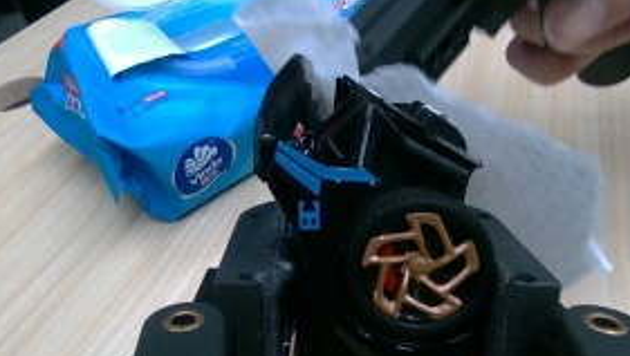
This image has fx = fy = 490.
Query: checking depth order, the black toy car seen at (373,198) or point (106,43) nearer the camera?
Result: black toy car seen at (373,198)
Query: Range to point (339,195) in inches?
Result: 3.1
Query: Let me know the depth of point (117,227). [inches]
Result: 10.3
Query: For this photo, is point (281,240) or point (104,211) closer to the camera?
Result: point (281,240)
